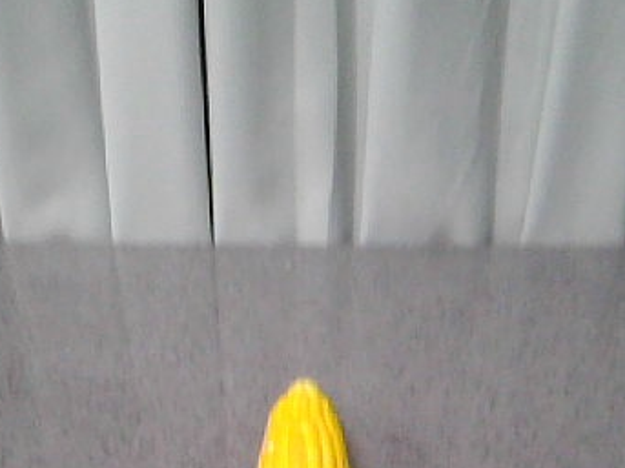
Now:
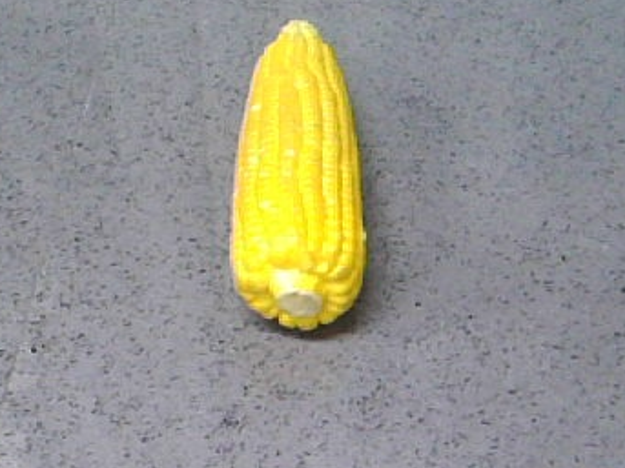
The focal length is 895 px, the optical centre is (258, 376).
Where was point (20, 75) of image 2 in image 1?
[83, 423]
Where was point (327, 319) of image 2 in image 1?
out of view
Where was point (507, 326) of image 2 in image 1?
out of view
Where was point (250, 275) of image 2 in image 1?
out of view
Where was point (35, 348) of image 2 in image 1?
out of view
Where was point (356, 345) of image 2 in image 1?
out of view
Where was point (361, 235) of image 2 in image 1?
out of view
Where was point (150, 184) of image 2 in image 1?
out of view
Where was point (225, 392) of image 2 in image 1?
out of view
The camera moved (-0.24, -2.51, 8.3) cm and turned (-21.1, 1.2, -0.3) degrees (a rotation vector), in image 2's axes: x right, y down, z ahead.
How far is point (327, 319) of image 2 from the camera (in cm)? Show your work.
Match in image 1: out of view, so can't triangulate
Depth ≈ 33.7 cm
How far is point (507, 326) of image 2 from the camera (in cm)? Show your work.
Match in image 1: out of view, so can't triangulate
Depth ≈ 35.2 cm
